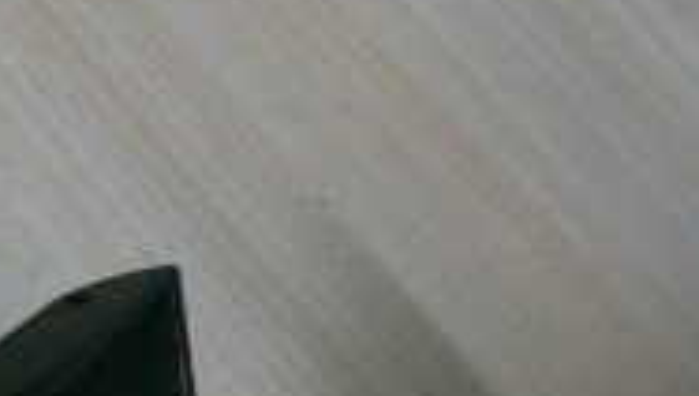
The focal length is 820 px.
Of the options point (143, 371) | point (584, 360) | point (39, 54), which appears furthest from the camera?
point (39, 54)

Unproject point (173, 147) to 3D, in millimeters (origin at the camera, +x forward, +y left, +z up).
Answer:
(140, 27, 8)

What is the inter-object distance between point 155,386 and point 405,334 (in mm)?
51

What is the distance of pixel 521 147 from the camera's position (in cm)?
12.9

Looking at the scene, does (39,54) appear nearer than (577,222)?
No

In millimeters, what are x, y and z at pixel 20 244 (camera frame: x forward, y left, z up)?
(142, 51, -8)

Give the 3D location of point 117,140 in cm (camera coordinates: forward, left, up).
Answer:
(14.2, 3.6, 0.9)

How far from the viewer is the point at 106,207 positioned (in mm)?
141

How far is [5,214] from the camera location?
144 millimetres

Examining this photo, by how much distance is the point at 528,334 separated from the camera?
124 mm

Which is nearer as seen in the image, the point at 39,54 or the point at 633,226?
the point at 633,226

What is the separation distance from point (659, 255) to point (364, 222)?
4.7 cm

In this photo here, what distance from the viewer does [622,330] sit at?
122 mm

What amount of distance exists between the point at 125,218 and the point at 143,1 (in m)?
0.036

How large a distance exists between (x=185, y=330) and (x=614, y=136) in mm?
73

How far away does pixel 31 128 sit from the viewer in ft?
0.477

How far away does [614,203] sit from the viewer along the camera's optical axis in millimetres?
125

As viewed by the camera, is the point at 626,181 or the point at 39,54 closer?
the point at 626,181

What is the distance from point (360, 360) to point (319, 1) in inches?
2.33

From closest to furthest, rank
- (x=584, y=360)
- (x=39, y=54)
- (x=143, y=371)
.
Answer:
(x=143, y=371) < (x=584, y=360) < (x=39, y=54)

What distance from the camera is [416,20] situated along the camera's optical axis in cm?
13.6

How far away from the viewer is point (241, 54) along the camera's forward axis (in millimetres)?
141
